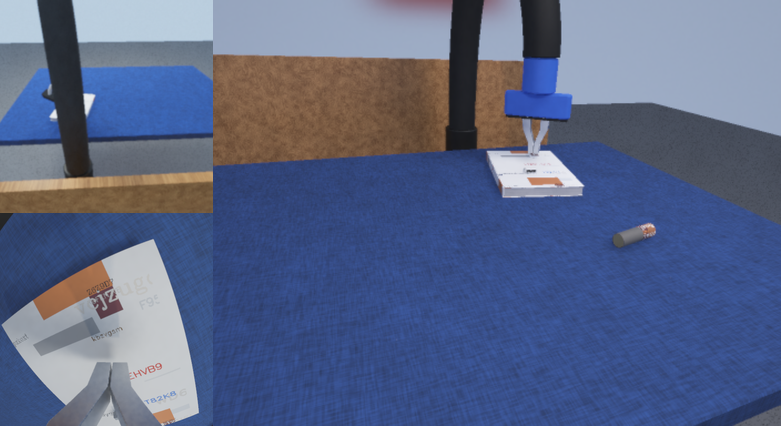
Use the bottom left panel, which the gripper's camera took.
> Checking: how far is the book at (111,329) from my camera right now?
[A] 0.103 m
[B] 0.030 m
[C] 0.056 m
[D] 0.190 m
[A] 0.103 m
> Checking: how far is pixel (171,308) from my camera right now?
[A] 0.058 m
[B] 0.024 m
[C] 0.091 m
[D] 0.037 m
[C] 0.091 m
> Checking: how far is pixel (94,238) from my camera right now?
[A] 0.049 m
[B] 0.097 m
[B] 0.097 m
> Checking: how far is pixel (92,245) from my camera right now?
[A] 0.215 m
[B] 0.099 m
[B] 0.099 m
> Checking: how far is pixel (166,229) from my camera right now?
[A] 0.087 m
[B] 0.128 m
[A] 0.087 m
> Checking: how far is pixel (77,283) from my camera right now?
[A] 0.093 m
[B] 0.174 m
[A] 0.093 m
